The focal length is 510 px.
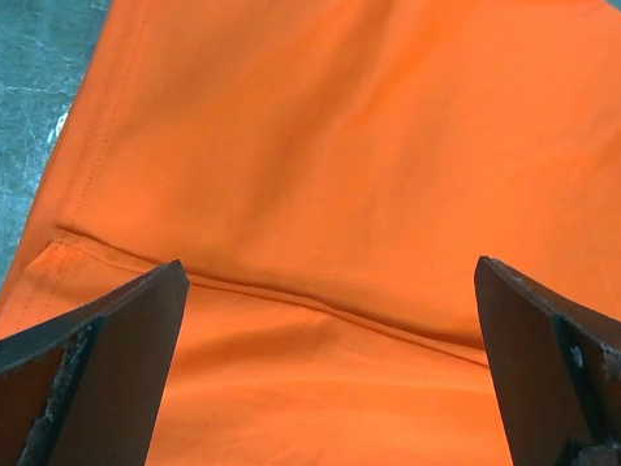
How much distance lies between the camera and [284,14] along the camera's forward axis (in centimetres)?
24.2

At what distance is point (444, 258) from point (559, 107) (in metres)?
0.11

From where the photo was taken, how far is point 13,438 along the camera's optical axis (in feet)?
0.24

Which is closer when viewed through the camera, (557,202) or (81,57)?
(81,57)

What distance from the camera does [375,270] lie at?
0.28m

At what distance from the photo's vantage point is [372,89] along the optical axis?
259mm

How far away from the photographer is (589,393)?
0.08 meters

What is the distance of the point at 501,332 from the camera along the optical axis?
126 millimetres

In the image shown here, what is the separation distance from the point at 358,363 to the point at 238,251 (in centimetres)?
8.6

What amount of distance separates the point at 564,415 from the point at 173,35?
0.22 metres

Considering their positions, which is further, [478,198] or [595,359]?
[478,198]

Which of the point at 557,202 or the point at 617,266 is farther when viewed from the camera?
the point at 617,266

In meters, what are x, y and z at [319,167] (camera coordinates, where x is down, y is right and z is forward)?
(-0.034, 0.005, 0.261)

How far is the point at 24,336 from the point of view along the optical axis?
3.70 inches

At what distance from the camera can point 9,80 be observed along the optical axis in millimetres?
221

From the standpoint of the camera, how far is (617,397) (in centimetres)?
7.4

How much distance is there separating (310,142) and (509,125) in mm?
119

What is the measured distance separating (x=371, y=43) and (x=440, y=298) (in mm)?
147

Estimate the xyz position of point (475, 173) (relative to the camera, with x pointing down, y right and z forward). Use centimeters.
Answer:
(-3.4, 9.4, 28.6)

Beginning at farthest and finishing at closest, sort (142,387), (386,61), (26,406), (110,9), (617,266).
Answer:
(617,266)
(386,61)
(110,9)
(142,387)
(26,406)

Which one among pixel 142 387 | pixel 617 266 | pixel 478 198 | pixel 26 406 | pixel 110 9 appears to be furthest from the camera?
pixel 617 266

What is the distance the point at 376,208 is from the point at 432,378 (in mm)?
100

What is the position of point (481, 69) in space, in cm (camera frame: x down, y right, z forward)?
(-9.0, 9.4, 27.3)
